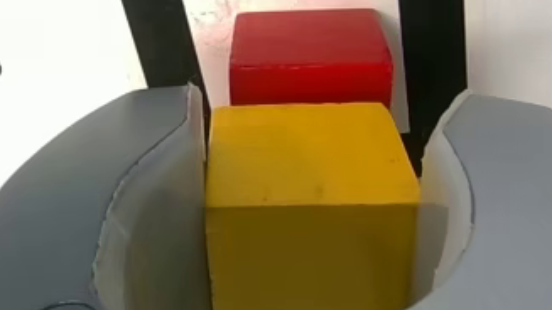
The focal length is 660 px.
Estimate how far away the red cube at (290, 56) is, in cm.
16.1
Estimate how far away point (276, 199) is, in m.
0.119
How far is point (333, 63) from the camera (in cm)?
15.9
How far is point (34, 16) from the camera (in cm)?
20.2
